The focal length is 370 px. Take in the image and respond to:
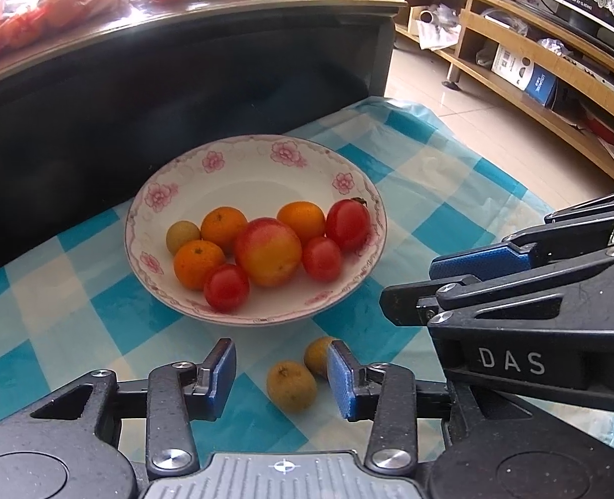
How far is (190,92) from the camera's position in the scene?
277mm

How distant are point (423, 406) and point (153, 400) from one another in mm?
73

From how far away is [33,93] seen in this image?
0.642 ft

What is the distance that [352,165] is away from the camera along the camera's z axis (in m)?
0.285

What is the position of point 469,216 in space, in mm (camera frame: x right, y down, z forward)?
(142, -30, 304)

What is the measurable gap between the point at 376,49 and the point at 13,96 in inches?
13.84

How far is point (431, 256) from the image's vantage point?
0.276 meters

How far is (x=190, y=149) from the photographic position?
311 mm

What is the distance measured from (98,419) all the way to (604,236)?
0.541 ft

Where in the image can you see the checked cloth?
(35, 325)

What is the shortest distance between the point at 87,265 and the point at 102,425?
0.221m

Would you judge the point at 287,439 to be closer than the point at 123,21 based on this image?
Yes

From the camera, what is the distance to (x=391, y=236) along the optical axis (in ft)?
0.943

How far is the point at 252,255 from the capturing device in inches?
8.58

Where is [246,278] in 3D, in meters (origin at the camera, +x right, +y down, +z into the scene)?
(-0.036, 0.017, 0.219)

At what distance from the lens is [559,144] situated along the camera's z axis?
3.311ft

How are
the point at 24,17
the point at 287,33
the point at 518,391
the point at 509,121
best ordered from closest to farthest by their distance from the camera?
the point at 518,391, the point at 24,17, the point at 287,33, the point at 509,121

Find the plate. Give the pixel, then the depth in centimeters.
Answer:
[255, 160], 30.9 centimeters

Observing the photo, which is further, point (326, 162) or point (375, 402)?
point (326, 162)
